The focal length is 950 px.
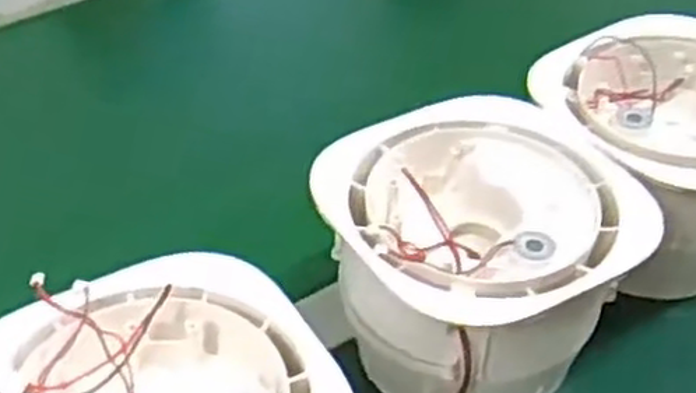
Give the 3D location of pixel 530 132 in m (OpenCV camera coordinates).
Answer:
(0.092, -0.032, 0.483)

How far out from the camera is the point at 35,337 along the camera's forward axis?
0.380 meters

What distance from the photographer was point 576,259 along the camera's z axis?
41.3 centimetres

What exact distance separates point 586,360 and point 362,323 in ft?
0.426

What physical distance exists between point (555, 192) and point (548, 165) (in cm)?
1.9

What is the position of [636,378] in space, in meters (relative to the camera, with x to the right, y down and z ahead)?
(0.150, 0.094, 0.488)

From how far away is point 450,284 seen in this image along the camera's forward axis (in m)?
0.405

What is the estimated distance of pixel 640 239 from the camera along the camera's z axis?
42.2 cm

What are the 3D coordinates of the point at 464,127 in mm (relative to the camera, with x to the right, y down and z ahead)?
(59, -34, 485)

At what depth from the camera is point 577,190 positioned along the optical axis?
17.73 inches

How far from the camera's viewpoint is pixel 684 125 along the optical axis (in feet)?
1.700

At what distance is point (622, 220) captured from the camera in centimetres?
43.2

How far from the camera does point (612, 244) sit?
16.68 inches

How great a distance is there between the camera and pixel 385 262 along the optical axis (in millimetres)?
412
